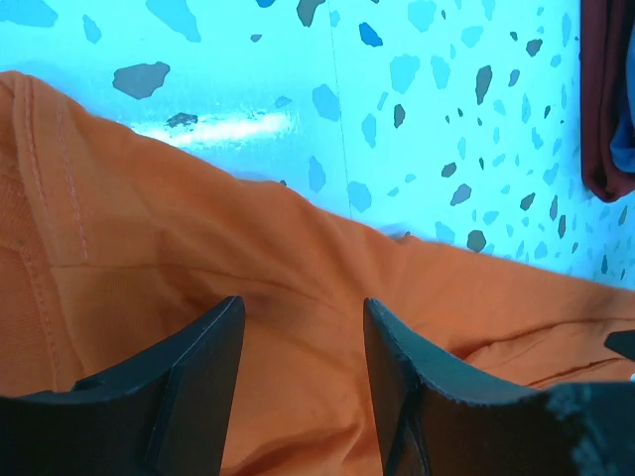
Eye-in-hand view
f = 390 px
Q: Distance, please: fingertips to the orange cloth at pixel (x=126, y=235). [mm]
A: approx. 71 mm
